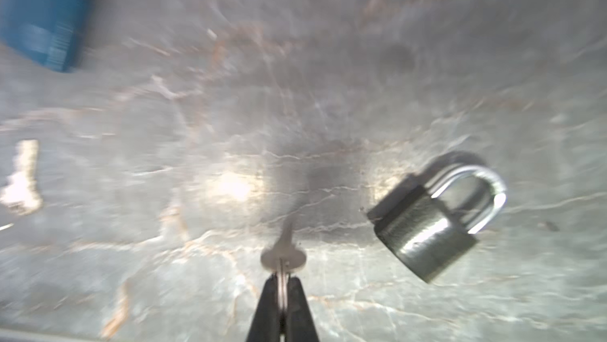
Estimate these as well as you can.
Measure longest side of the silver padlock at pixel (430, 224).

5.2 cm.

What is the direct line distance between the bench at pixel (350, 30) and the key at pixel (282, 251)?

It comes to 10.3 cm.

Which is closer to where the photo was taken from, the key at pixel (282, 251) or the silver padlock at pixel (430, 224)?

The silver padlock sits closer.

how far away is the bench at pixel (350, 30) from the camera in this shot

I'd say 11.3 cm.

